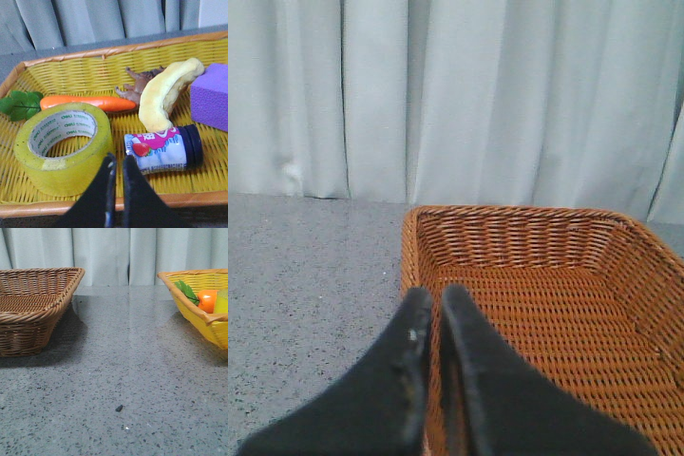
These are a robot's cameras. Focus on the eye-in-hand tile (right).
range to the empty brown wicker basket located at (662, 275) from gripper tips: 35.3 centimetres.
